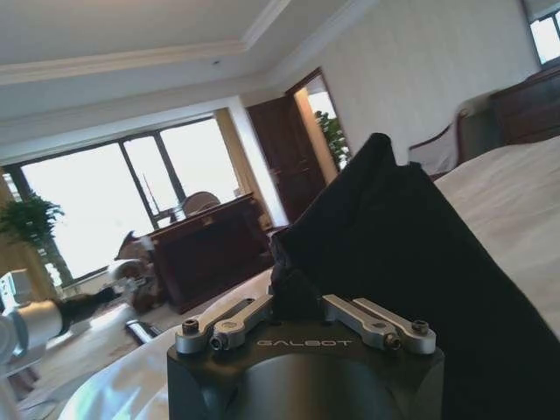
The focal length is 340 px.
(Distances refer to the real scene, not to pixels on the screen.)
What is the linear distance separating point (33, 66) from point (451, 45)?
11.785ft

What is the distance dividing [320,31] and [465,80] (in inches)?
69.76

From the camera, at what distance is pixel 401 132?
12.489 ft

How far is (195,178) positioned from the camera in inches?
182.88

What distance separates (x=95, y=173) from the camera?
4.087 metres

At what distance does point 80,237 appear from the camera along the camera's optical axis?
3969 mm

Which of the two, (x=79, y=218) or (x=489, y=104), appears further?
(x=79, y=218)

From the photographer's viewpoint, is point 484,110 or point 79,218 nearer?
point 484,110

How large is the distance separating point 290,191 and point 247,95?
1.435 m

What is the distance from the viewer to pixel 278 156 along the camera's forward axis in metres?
4.862

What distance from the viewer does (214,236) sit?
132.27 inches

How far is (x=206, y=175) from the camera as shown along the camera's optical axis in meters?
4.727

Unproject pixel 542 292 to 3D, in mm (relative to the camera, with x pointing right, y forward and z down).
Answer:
(348, 444, 104)

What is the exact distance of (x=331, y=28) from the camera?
3919 millimetres

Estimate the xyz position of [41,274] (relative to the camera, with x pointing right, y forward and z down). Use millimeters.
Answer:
(-2569, 3722, 671)

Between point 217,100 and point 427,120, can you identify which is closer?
point 427,120

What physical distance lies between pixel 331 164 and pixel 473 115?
2.572 meters
